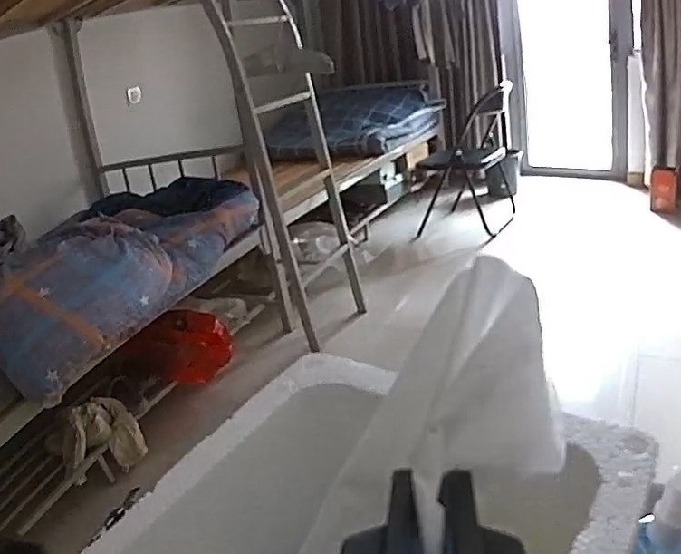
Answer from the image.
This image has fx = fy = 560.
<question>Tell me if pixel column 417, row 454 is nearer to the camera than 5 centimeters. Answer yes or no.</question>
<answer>no</answer>
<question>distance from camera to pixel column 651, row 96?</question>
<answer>About 288 centimeters.</answer>
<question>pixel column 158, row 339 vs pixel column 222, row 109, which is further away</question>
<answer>Pixel column 222, row 109 lies farther out.</answer>
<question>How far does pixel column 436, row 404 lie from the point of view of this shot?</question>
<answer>I'd say 12 centimeters.</answer>
